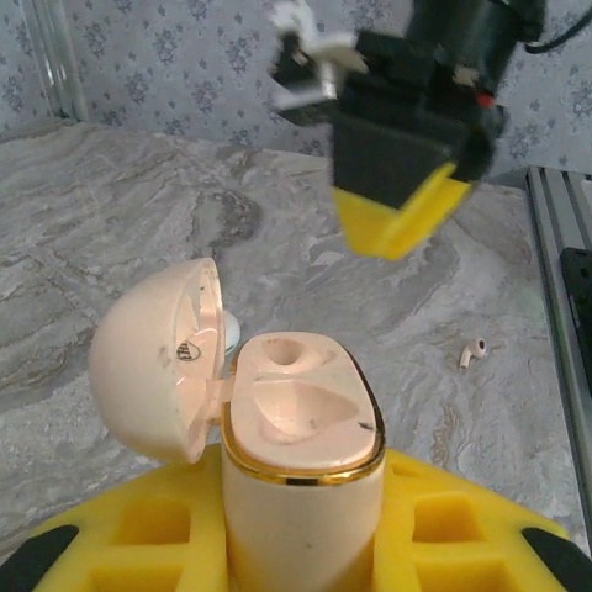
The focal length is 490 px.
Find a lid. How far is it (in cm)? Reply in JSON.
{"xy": [157, 350], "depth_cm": 6.3}
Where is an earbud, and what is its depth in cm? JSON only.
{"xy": [477, 348], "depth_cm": 37.6}
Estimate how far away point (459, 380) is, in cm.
36.5
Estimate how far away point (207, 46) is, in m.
0.69
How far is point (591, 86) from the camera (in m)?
0.59
